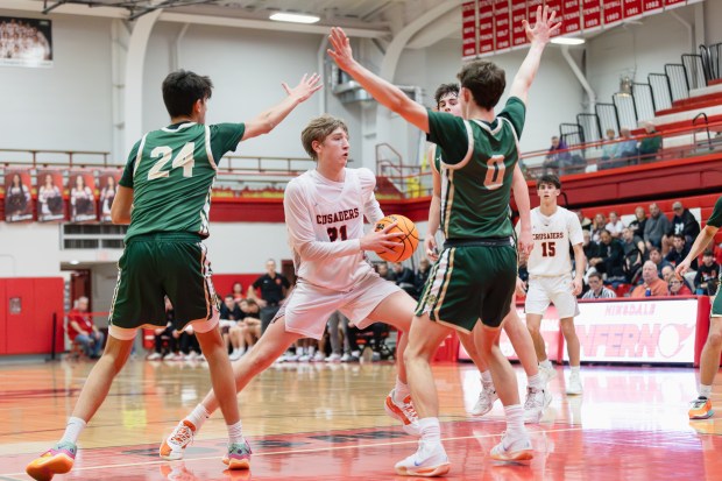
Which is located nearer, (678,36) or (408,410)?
(408,410)

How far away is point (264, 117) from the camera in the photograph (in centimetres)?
583

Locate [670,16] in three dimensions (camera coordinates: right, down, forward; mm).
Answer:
(8488, -6138, 29469)

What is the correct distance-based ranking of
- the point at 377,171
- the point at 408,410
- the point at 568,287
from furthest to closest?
1. the point at 377,171
2. the point at 568,287
3. the point at 408,410

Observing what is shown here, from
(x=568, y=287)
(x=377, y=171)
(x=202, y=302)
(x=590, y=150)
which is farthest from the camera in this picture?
(x=377, y=171)

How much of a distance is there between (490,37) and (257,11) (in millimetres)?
7618

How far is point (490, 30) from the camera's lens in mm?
26125

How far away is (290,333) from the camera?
6.57 m

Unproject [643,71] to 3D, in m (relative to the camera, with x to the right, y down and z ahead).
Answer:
(7.98, -4.77, 30.34)

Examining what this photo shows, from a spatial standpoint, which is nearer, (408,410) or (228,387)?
(228,387)

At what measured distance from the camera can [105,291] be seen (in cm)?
2878

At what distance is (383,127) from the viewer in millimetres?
32156

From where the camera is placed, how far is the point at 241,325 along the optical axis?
22281 mm

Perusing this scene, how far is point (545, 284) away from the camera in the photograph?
1067 centimetres

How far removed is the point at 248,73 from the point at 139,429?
24181mm

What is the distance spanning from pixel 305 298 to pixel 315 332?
0.21m

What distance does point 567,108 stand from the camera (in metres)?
33.3

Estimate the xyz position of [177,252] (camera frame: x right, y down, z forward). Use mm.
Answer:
(-933, 59, 5461)

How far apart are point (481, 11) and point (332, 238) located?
2098 centimetres

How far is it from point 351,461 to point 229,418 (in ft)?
2.33

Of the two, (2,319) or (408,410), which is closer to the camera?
(408,410)

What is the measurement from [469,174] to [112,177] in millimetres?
22053

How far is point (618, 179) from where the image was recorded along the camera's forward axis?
2308 centimetres
